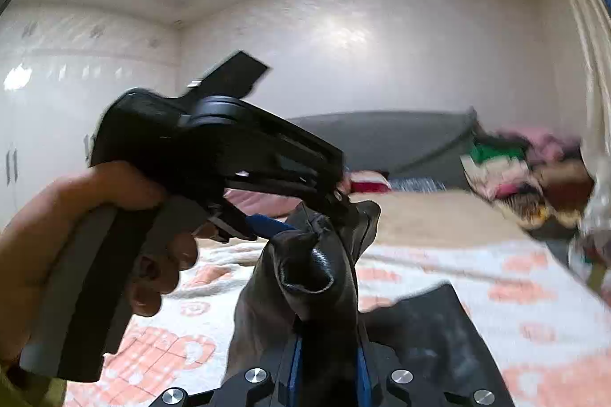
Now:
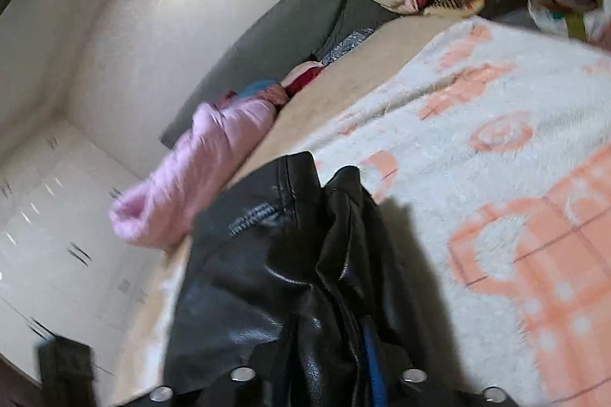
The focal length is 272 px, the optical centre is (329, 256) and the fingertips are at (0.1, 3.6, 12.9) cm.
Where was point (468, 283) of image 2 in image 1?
[512, 393]
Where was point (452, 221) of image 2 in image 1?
[504, 363]
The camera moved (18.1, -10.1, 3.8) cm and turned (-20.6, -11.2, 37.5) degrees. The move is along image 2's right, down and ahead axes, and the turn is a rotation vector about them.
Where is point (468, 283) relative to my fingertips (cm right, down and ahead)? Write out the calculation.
In image 1: (512, 393)
Lens distortion: noticeable, but triangulation still works here
Without the rotation = (512, 393) rotated by (20.6, 11.2, -37.5) degrees = (615, 132)
Shift in y = 132 - 283 = -151 px
Pixels from centre = 132 - 256 = -124 px
Depth = (focal length * move down - pixels from centre * move ahead) / shift = (272 * (-10.1) - (-124) * 3.8) / (-151) = (-2747.2 - (-471.2)) / (-151) = -2276 / (-151) = 15.1 cm
Right of the camera: about 8.5 cm
Down from the camera: about 1.7 cm
From the fingertips = (right, down, depth) - fingertips = (8.5, 1.7, 15.1) - (0.1, 3.6, 12.9) = (8.4, -1.9, 2.2) cm
Between the fingers? no
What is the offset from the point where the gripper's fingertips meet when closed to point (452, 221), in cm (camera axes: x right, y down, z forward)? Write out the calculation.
In image 1: (504, 363)
Lens distortion: too large to triangulate
Depth: about 17.7 cm
Right of the camera: about 8.6 cm
Down from the camera: about -2.4 cm
From the fingertips = (right, down, depth) - fingertips = (8.6, -2.4, 17.7) - (0.1, 3.6, 12.9) = (8.5, -6.0, 4.8) cm
Between the fingers? no
